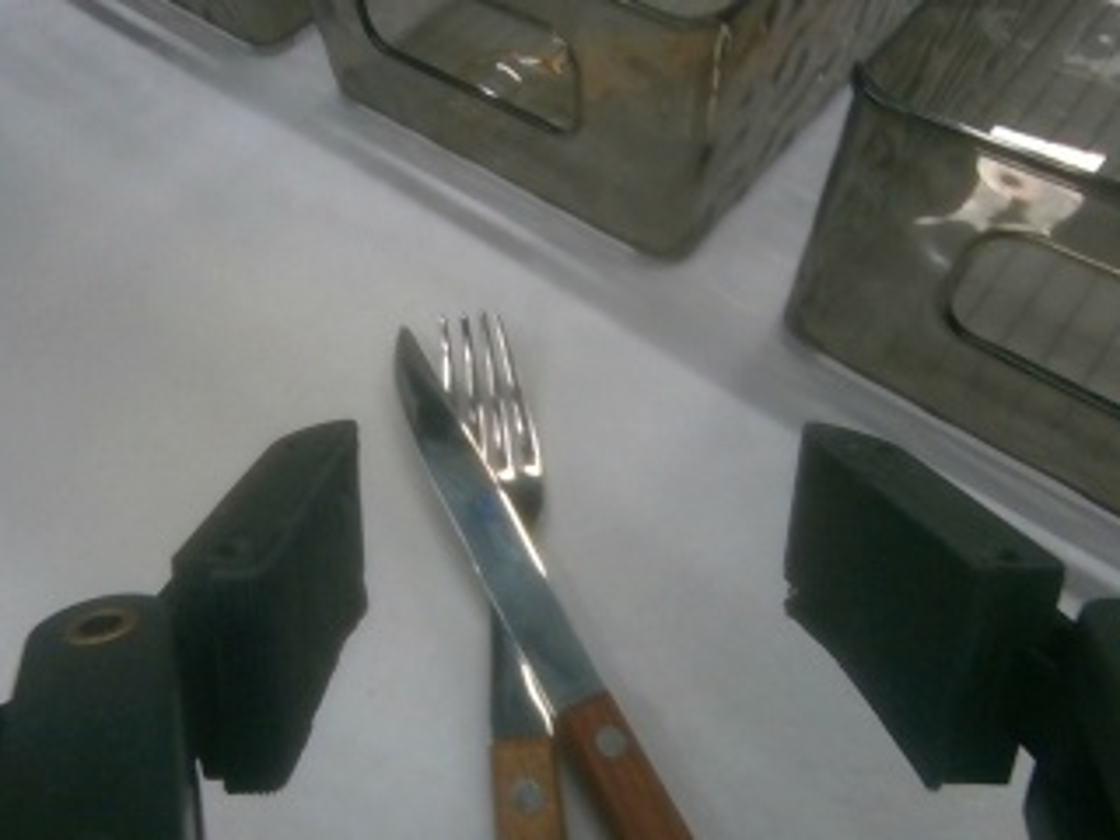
The fork tines @ <488, 379> has a width of 17 mm.
The distance separating the knife blade @ <484, 509> and the fork tines @ <488, 379> is roughly 41 mm.
